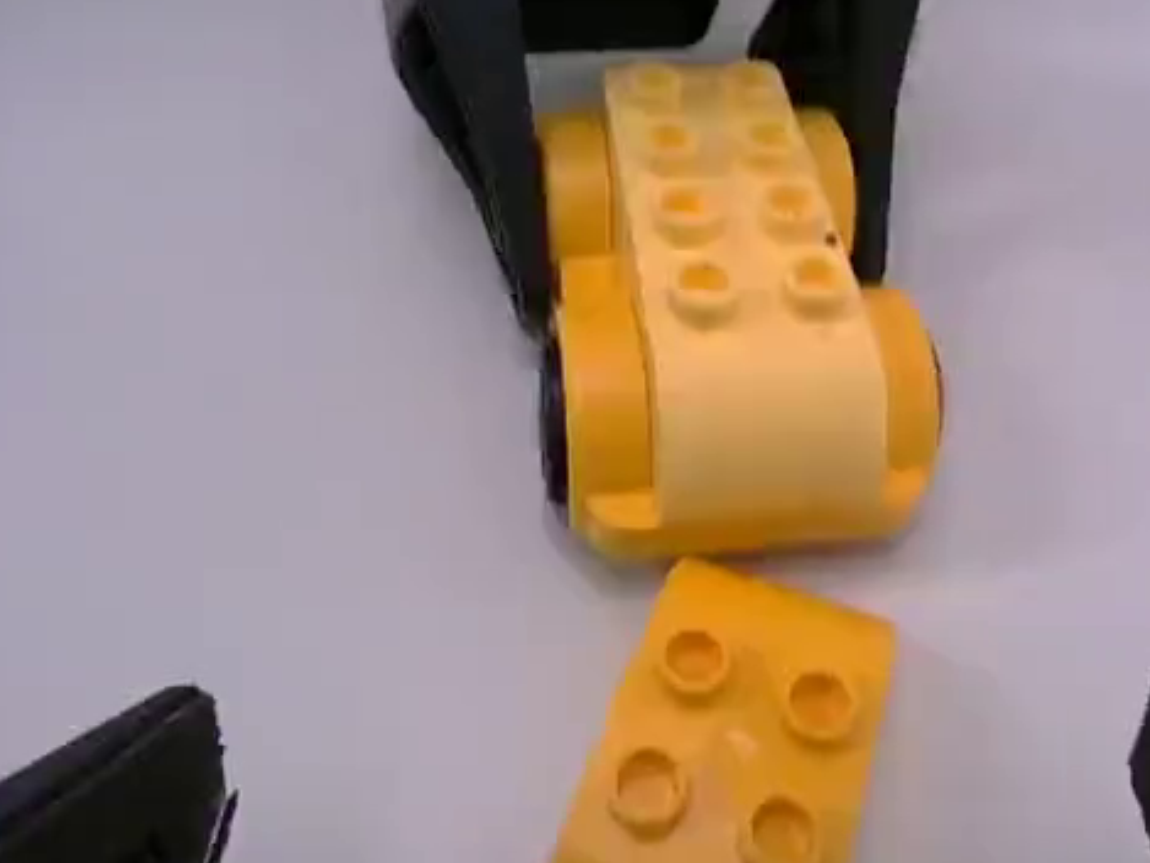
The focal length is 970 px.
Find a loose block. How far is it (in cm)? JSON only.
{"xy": [714, 768], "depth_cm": 11.8}
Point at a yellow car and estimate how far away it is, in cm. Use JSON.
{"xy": [763, 469], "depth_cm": 13.7}
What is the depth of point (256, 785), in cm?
13.4
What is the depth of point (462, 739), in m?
0.138
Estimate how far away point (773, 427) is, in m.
0.134
